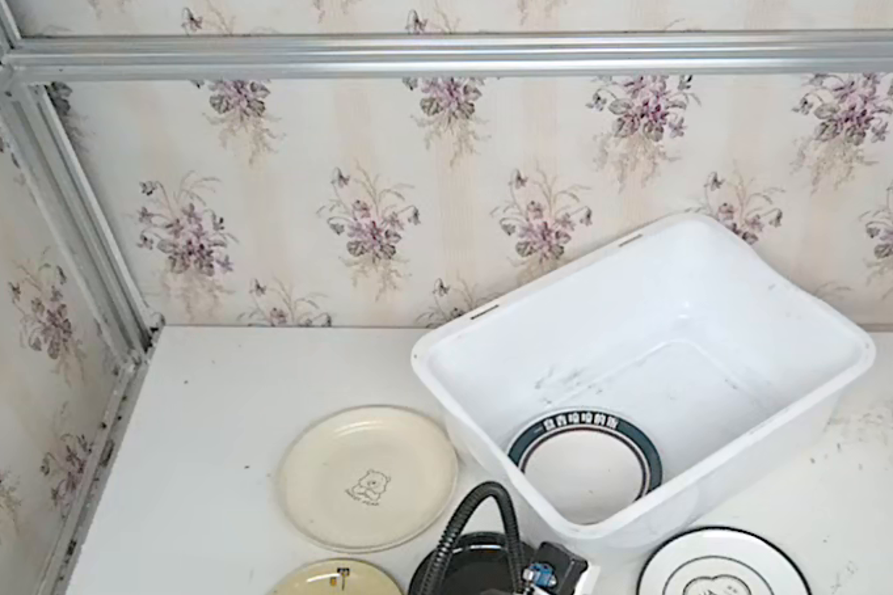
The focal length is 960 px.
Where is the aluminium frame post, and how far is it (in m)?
(142, 323), 1.241 m
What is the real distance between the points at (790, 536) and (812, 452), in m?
0.120
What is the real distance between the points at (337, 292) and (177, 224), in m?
0.206
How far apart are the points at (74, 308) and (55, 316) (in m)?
0.051
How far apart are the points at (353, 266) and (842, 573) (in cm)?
69.8
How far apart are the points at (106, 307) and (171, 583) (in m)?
0.401
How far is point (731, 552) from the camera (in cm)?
100.9
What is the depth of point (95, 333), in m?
1.187
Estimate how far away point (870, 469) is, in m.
1.117
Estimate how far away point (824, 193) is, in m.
1.163
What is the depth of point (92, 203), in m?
1.107
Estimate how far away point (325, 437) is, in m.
1.108
